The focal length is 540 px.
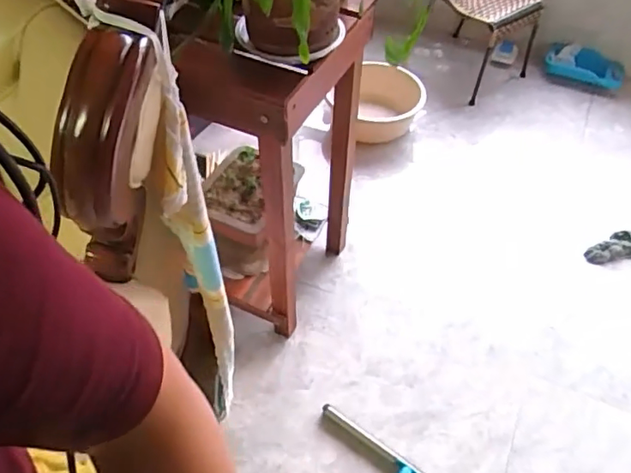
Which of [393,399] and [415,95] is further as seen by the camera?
[415,95]

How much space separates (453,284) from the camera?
5.351ft

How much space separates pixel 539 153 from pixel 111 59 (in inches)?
72.06

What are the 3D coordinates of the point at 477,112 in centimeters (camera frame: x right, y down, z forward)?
(65.0, -49.8, 216.3)

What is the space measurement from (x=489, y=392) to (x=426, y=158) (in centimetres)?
94.5

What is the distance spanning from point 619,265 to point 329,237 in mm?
1003

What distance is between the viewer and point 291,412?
1338 mm

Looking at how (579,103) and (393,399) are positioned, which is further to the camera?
(579,103)

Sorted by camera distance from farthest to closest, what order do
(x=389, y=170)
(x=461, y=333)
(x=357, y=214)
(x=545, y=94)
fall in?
(x=545, y=94), (x=389, y=170), (x=357, y=214), (x=461, y=333)

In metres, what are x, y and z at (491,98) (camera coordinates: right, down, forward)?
(0.705, -0.551, 2.154)

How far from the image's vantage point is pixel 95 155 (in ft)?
1.743

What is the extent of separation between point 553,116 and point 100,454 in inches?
84.48

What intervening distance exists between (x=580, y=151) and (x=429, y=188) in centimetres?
60.6

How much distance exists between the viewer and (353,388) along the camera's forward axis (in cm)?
136.6

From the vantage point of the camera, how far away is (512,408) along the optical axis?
1.349 meters

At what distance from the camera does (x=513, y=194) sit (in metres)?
1.936

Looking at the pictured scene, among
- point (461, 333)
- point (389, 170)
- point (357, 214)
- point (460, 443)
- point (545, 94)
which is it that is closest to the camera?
point (460, 443)

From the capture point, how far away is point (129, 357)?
267 millimetres

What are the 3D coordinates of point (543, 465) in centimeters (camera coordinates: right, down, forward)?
(53.5, 53.9, 126.4)

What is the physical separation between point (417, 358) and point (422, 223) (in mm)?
566

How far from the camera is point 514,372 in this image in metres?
1.419

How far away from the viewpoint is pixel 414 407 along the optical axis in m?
1.335
